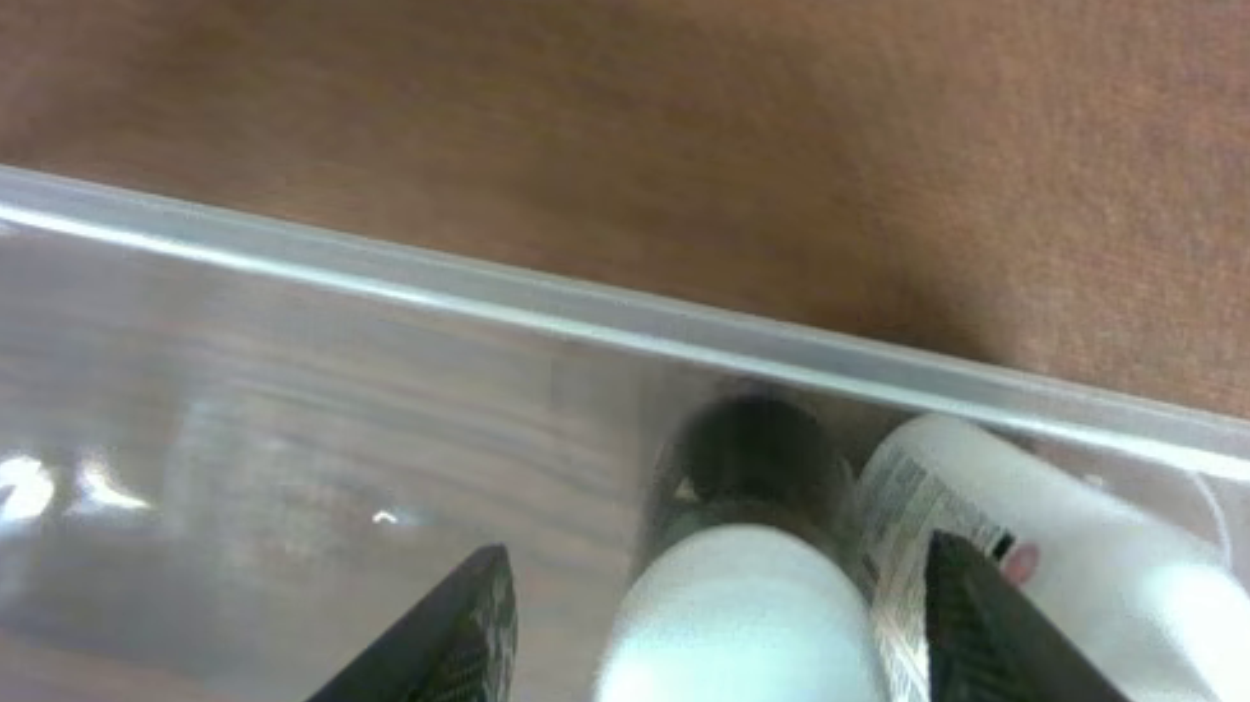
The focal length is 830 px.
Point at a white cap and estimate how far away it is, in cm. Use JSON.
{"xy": [741, 662], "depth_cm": 8.1}
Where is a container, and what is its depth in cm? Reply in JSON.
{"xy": [225, 409], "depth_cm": 20.7}
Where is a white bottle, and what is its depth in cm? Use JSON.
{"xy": [1116, 573], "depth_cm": 9.7}
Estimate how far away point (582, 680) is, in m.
0.202
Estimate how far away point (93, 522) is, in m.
0.210
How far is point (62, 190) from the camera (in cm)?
20.9
